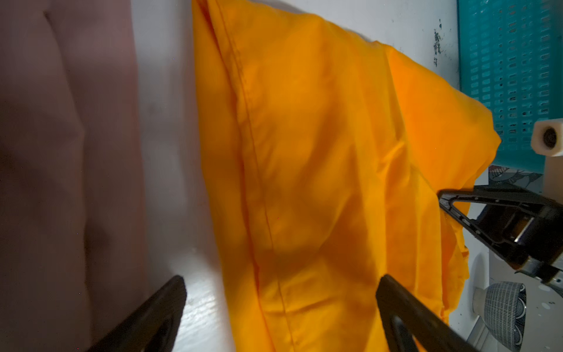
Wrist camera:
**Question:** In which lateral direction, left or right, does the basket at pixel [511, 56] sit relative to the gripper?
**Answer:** right

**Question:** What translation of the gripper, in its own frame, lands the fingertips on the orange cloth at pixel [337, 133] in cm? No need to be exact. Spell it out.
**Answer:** four centimetres to the right; five centimetres up; five centimetres forward

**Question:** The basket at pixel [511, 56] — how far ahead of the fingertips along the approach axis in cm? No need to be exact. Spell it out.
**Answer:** twenty-four centimetres

